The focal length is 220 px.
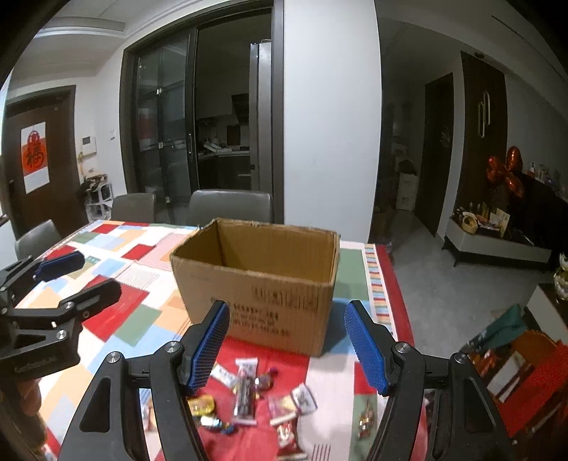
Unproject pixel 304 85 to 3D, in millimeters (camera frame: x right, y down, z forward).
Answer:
(102, -946, 1054)

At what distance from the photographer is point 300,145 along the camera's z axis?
4.092 ft

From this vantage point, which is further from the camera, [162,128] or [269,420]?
[162,128]

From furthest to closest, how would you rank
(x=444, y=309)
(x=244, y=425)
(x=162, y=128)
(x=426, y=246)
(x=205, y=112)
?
(x=205, y=112)
(x=426, y=246)
(x=162, y=128)
(x=444, y=309)
(x=244, y=425)

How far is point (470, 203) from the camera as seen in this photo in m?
1.687

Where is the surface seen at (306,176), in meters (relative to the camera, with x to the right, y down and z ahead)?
(0.122, -0.431, 1.333)

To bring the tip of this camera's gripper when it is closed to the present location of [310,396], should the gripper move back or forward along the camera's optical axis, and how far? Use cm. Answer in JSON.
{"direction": "forward", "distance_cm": 11.0}

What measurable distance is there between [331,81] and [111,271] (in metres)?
1.400

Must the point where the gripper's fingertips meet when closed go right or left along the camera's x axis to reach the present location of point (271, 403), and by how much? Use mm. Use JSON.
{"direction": "left", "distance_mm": 22}

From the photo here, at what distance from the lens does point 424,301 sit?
4.475 feet

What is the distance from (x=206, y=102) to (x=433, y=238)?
4128 mm

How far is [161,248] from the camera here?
0.608 metres

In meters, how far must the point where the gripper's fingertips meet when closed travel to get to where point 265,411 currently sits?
0.209

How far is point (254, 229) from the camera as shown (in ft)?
1.274

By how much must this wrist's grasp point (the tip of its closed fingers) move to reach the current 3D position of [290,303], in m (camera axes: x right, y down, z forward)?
(0.003, 0.033, 0.123)

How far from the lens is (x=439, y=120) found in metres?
1.976

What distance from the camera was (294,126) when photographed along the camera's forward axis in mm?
1192

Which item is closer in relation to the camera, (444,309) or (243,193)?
(243,193)

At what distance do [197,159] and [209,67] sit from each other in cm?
275.2

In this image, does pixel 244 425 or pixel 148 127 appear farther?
pixel 148 127

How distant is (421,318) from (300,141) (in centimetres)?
139.9

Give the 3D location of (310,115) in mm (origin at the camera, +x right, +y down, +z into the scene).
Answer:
(136, -769, 1144)

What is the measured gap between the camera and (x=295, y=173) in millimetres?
1337

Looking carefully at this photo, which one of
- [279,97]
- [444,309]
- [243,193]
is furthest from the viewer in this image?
[444,309]

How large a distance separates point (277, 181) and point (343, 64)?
2.907 ft

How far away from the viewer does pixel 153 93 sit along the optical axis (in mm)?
1286

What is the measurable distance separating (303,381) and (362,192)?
1.243m
